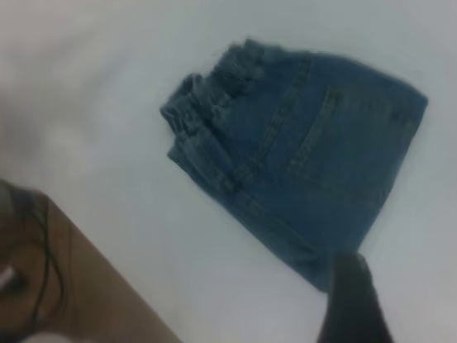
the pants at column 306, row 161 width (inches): 10
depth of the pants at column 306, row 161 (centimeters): 59
